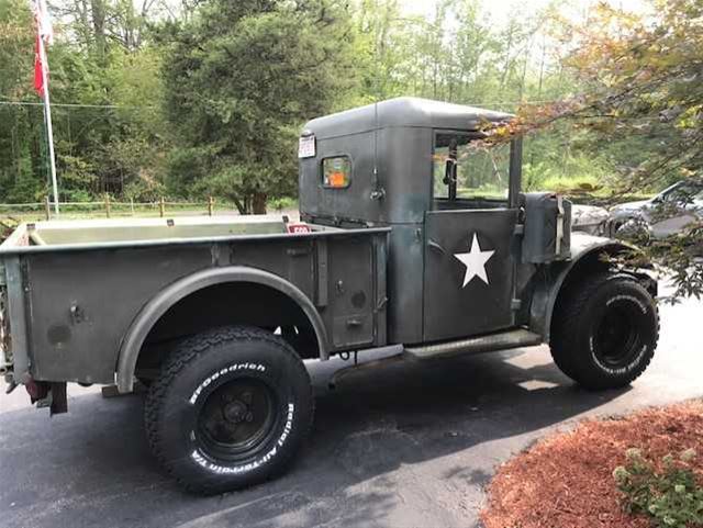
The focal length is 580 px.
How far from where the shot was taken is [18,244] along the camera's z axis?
3.36m

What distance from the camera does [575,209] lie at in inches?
270

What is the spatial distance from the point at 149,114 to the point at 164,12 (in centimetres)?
1306

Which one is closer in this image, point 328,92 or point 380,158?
point 380,158

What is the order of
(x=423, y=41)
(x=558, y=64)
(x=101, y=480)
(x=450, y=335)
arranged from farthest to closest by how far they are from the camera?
(x=423, y=41) → (x=450, y=335) → (x=101, y=480) → (x=558, y=64)

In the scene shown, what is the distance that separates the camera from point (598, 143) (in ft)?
8.87

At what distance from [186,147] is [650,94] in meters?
14.5

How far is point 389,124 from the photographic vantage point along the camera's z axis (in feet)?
12.1

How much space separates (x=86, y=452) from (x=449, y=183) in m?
2.99

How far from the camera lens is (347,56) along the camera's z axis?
632 inches

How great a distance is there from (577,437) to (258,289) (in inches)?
84.5

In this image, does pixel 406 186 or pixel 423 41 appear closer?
pixel 406 186

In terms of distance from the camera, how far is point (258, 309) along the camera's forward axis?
141 inches

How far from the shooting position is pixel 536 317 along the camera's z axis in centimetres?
423

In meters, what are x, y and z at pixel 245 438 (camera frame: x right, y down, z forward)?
(-0.60, 0.99, 3.31)

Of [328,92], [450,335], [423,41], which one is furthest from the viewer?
[423,41]

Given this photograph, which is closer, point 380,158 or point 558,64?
point 558,64

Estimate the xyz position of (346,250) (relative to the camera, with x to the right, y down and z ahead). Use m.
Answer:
(-0.03, -0.08, 3.56)

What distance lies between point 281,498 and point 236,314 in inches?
42.9

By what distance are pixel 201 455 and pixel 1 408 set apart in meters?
2.17

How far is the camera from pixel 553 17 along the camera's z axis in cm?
266

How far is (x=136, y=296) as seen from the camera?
300cm

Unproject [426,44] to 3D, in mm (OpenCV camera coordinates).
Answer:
(3759, -10974, 29141)
